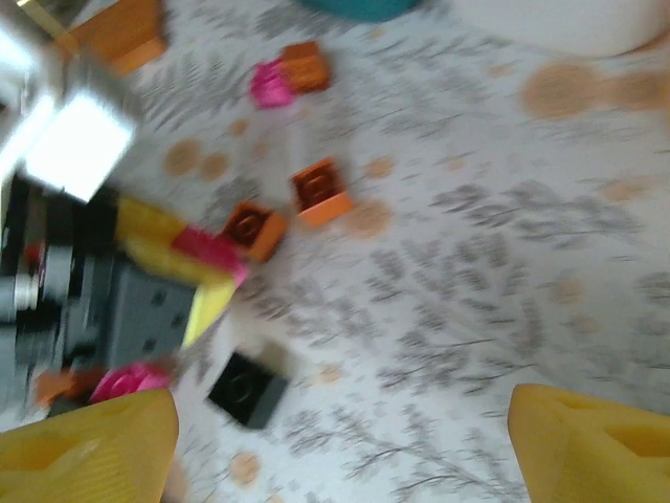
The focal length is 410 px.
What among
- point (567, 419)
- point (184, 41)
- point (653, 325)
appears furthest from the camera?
point (184, 41)

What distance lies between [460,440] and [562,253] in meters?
0.108

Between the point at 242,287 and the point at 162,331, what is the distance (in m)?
0.091

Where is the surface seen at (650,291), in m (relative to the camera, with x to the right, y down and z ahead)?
(0.147, 0.019, 0.190)

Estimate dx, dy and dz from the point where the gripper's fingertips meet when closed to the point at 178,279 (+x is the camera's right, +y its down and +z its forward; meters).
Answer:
(-0.072, -0.023, 0.087)

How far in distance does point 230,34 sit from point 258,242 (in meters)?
0.265

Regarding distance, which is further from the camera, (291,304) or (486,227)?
(291,304)

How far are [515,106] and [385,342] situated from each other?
0.169 m

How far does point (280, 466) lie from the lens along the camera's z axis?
218 millimetres

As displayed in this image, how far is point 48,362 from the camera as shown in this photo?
15.7cm

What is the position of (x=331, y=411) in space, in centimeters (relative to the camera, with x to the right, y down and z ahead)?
(-0.4, 8.6, 22.1)

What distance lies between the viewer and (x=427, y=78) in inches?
11.49

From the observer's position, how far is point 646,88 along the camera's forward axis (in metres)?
0.231

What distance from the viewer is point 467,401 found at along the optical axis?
0.654ft

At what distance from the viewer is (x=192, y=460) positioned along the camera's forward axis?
0.237m

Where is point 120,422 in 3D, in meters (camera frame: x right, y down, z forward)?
(-0.039, 0.031, 0.073)

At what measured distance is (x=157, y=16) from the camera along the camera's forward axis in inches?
17.75

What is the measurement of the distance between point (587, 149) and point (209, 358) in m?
0.259

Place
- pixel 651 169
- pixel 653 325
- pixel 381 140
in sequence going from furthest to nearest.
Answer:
pixel 381 140 → pixel 651 169 → pixel 653 325

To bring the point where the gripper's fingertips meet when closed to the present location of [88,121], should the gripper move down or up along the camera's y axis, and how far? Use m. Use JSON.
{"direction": "up", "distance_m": 0.080}

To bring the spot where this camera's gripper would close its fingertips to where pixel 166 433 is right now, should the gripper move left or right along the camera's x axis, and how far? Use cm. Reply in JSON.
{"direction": "left", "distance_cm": 3.9}

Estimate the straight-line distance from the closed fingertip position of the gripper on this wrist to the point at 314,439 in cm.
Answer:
14.1

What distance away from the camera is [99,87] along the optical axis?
136 millimetres

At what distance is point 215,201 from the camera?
317 mm

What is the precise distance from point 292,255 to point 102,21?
0.429 metres

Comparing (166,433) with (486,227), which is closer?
(166,433)

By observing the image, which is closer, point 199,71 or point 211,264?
point 211,264
